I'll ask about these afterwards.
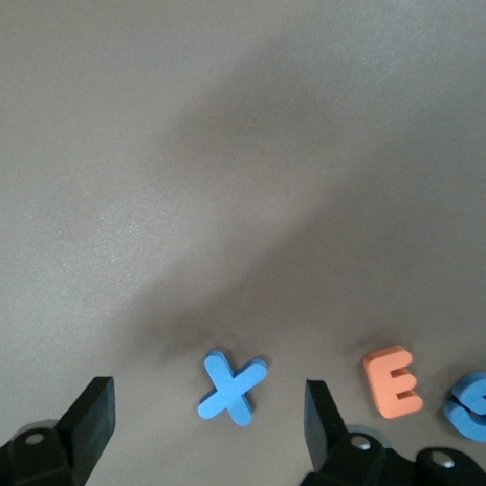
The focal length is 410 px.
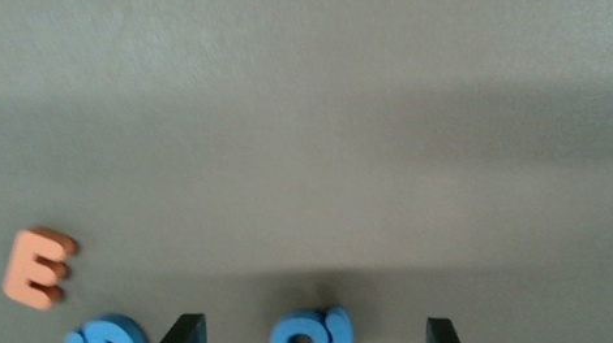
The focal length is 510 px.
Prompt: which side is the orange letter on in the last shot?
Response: Left.

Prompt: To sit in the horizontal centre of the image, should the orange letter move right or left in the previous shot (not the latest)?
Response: Left.

